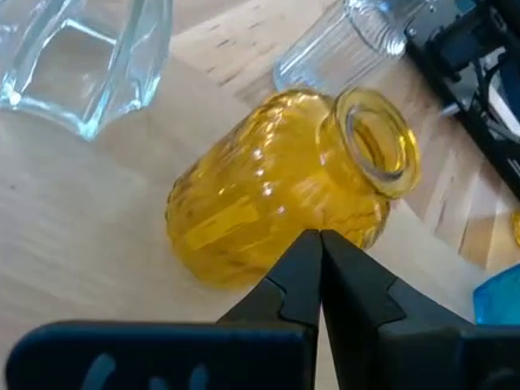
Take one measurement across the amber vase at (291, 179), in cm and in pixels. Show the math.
Physical span: about 9.8 cm
Opposite edges: (167, 219), (414, 141)
Apparent span = sqrt((414 - 167)^2 + (219 - 141)^2) = 259 px
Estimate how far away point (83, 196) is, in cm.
15.0
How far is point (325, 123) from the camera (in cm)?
11.9
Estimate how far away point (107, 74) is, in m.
0.172
